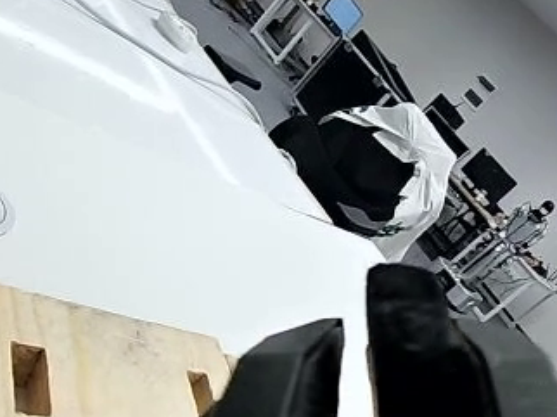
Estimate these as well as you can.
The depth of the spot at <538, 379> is 6.0 centimetres.
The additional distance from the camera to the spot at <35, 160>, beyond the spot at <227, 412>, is 33.9 centimetres.
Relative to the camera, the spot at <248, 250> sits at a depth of 51.9 centimetres.
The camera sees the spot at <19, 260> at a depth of 31.7 centimetres.
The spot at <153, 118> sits 61.4 centimetres from the camera.
